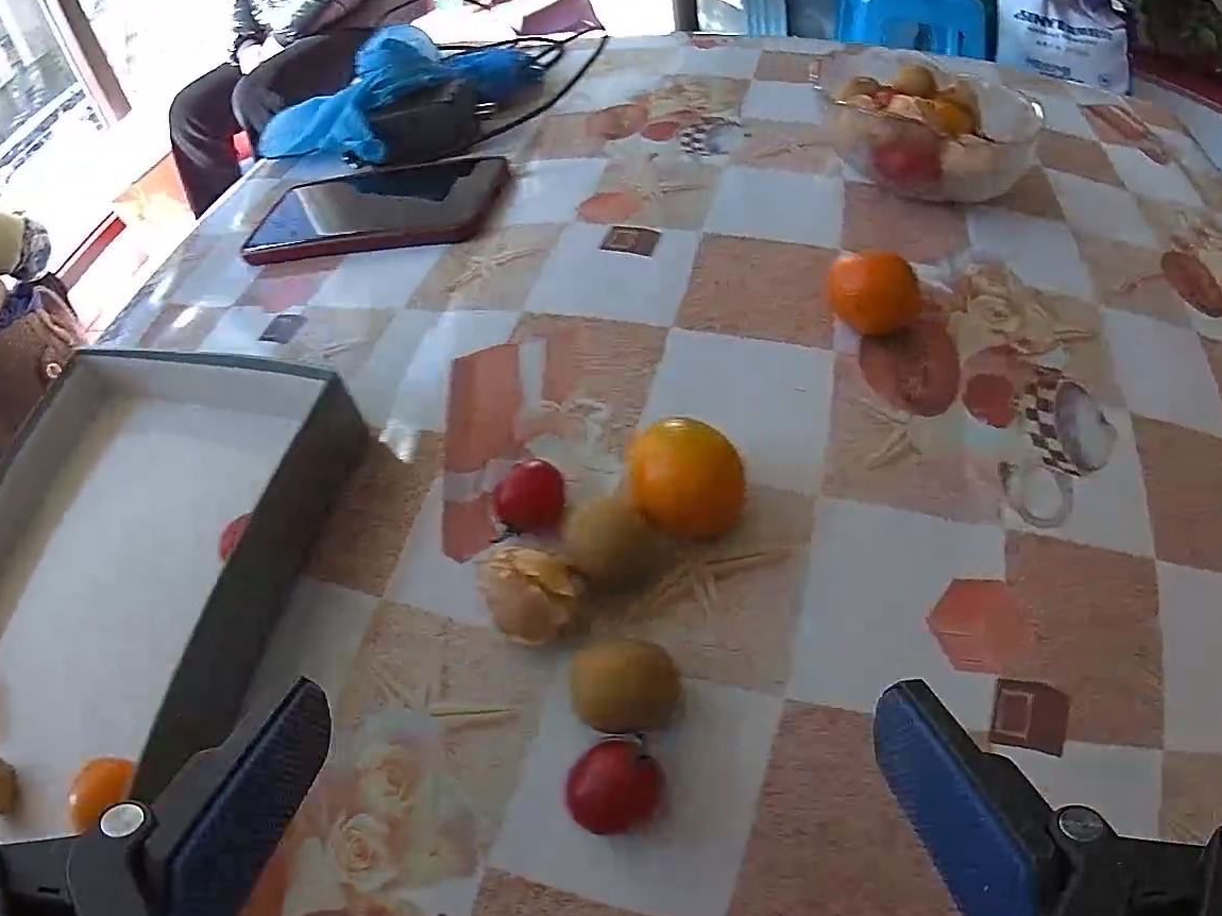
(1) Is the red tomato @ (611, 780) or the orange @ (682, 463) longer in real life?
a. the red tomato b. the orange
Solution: b
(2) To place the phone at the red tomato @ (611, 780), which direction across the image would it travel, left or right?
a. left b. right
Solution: b
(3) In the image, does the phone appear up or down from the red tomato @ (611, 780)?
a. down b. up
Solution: b
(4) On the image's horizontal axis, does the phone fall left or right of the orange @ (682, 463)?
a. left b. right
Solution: a
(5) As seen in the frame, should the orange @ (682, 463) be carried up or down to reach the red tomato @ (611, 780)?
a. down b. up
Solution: a
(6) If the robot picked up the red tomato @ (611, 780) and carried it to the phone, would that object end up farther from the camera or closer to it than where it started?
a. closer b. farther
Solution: b
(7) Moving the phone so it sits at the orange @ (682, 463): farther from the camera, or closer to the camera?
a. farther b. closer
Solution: b
